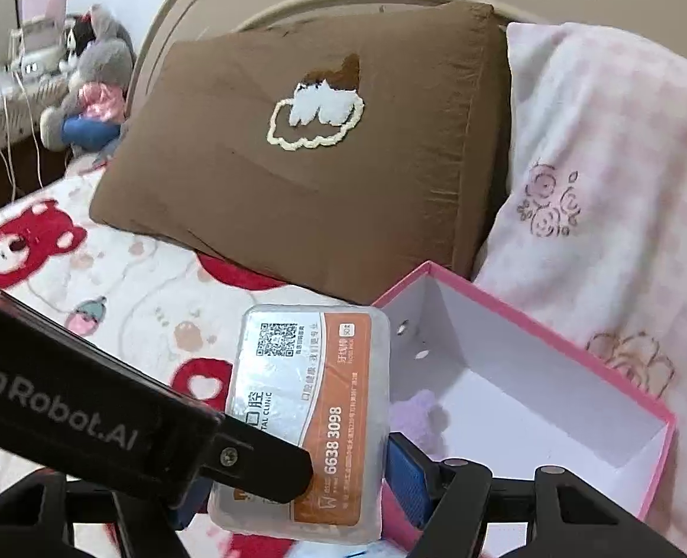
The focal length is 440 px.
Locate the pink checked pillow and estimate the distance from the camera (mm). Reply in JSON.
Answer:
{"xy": [626, 201], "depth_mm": 309}

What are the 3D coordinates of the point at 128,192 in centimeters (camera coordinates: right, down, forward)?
(-33.5, -14.7, 63.2)

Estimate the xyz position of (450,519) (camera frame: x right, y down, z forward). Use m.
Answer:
(0.020, 0.042, 0.069)

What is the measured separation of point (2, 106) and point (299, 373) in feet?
4.421

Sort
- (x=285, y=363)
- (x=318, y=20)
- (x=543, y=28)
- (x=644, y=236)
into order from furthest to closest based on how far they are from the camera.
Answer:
(x=318, y=20), (x=543, y=28), (x=644, y=236), (x=285, y=363)

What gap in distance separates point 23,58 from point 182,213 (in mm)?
1190

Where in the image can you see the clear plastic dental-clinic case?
(307, 419)

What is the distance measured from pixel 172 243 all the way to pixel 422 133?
403 millimetres

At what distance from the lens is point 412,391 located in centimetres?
44.0

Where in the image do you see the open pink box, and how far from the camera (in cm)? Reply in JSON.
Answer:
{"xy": [590, 372], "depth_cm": 33.9}

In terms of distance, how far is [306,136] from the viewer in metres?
0.496

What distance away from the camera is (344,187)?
471 mm

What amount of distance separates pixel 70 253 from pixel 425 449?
1.976 ft

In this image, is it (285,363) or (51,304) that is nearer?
(285,363)

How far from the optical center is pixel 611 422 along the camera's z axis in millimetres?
343

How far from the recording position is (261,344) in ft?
0.505

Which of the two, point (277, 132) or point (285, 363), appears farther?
point (277, 132)

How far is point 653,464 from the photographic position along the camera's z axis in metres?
0.271

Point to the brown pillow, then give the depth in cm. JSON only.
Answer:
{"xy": [301, 171], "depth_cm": 49.9}

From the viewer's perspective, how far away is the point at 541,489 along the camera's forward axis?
77mm

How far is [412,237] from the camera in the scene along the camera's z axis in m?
0.452
